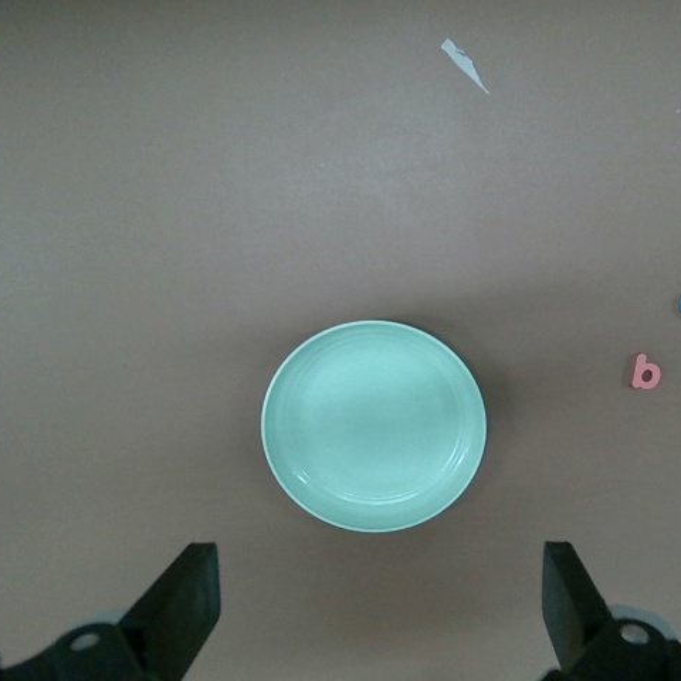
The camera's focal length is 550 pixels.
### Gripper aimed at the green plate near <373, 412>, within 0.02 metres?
No

